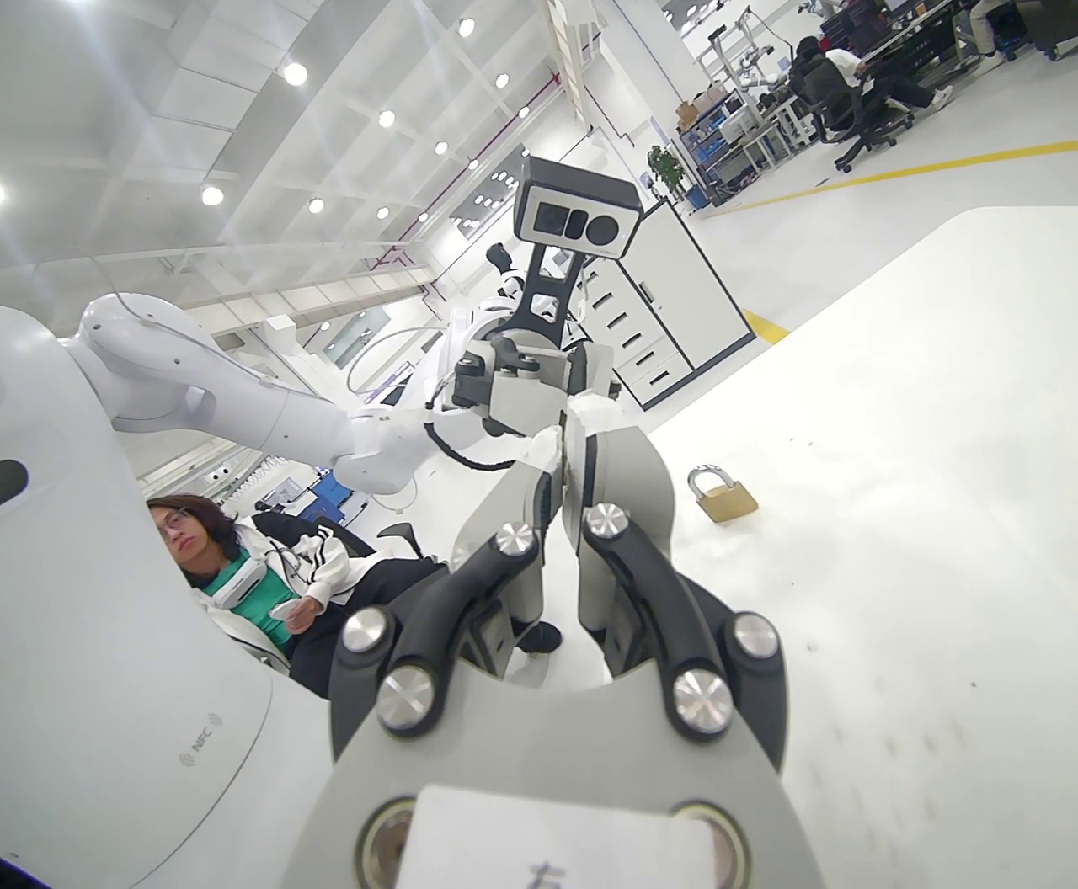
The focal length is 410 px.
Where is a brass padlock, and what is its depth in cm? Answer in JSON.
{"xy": [728, 501], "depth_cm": 36.4}
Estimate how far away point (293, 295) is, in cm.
487.5
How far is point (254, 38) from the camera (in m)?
2.524
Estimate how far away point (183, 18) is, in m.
2.098
